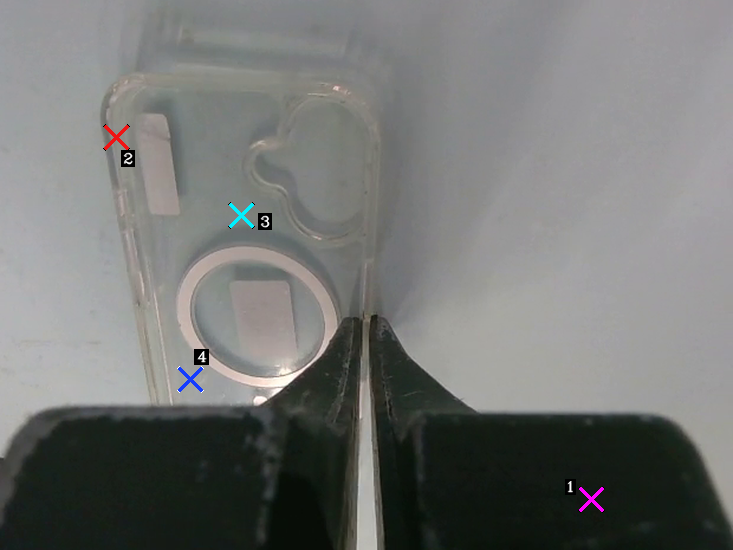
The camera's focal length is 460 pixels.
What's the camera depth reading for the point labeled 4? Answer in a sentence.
I'd estimate 17.2 cm.
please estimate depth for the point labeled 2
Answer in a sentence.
I'd say 13.9 cm.
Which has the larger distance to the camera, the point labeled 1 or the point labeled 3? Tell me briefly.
Looks like the point labeled 3.
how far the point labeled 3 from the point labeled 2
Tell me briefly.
Roughly 4.4 cm.
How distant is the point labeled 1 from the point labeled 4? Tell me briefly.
Estimated: 16.4 cm.
